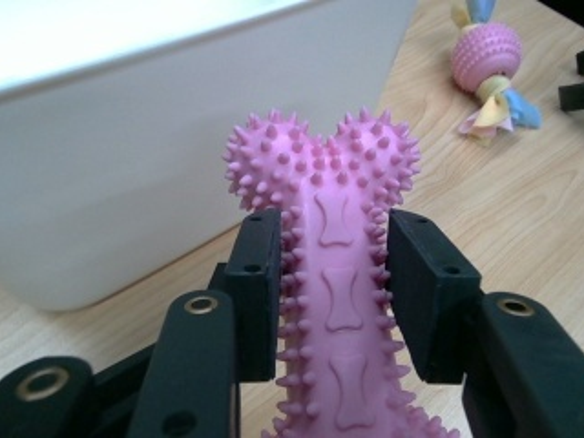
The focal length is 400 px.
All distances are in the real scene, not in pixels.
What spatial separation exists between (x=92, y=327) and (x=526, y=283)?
27.3 cm

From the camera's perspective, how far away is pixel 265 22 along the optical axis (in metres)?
0.140

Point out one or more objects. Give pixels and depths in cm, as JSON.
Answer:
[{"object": "pink spiky bone toy", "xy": [331, 274], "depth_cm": 9.3}]

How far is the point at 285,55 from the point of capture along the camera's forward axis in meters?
0.159

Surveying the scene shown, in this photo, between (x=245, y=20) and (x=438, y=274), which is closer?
(x=438, y=274)

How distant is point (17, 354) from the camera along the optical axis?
20.7 centimetres

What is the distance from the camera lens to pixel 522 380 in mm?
54

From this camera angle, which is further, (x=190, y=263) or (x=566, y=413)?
(x=190, y=263)

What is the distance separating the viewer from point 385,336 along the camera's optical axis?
0.089 meters

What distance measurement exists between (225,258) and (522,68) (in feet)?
1.195

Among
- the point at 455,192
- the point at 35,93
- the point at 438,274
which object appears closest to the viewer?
the point at 438,274

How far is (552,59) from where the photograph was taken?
41.7 centimetres

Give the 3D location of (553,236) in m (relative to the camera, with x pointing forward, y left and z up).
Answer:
(0.288, -0.193, -0.013)

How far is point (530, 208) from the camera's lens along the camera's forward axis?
300 millimetres

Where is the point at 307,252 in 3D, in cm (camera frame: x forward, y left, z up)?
(9.7, -0.4, -0.8)

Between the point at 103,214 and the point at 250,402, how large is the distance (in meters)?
0.120

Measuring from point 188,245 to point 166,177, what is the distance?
0.068 m

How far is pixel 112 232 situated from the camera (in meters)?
0.179
